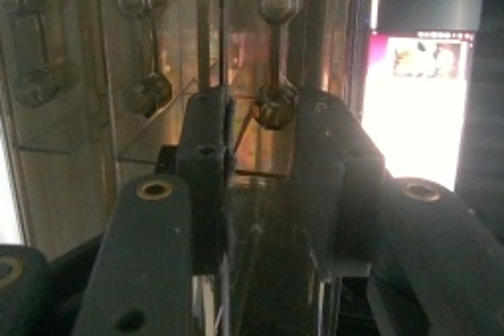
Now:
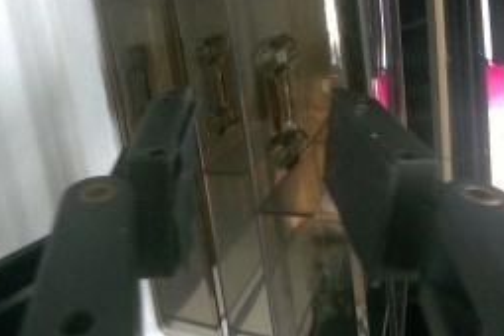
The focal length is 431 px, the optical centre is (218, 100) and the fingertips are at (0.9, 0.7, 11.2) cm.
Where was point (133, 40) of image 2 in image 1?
out of view
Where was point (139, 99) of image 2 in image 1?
[29, 54]
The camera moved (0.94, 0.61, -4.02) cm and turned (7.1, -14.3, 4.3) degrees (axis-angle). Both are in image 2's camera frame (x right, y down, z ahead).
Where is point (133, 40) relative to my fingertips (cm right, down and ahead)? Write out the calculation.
In image 1: out of view, so can't triangulate
Estimated depth ≈ 17.0 cm
Right of the camera = (x - centre x) · depth / focal length = (133 - 218) · 17.0 / 431 = -3.4 cm
Down from the camera = (y - centre y) · depth / focal length = (40 - 100) · 17.0 / 431 = -2.4 cm
From the fingertips = (right, down, depth) - fingertips = (-3.4, -2.4, 17.0) - (0.9, 0.7, 11.2) = (-4.3, -3.1, 5.8) cm
If I closed now, would that point be between the fingertips? no
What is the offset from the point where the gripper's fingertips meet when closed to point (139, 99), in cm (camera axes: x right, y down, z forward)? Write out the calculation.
In image 1: (29, 54)
Lens distortion: small
Corrected for the turn = (29, 54) rotated by (-7.1, 14.3, -4.3) degrees = (147, 119)
Disparity in y = 119 - 99 = 20 px
Pixels from centre = 119 - 100 = 19 px
Depth = (focal length · move down - pixels from centre · move ahead) / disparity = (431 · 0.61 - 19 · (-4.02)) / 20 = (262.91 - (-76.38)) / 20 = 339.29 / 20 = 17.0 cm
Right of the camera = (x - centre x) · depth / focal length = (139 - 218) · 17.0 / 431 = -3.1 cm
Down from the camera = (y - centre y) · depth / focal length = (99 - 100) · 17.0 / 431 = 0.0 cm
From the fingertips = (right, down, depth) - fingertips = (-3.1, 0.0, 17.0) - (0.9, 0.7, 11.2) = (-4.0, -0.7, 5.8) cm
If I closed now, would that point be between the fingertips? no
